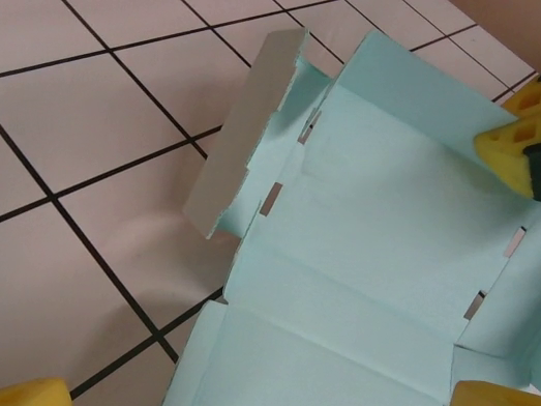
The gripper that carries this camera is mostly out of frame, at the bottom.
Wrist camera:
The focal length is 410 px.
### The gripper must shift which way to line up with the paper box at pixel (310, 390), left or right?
right

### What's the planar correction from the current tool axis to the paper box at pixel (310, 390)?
right: 2.8 cm, down: 9.1 cm

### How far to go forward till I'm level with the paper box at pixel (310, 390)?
9.3 cm

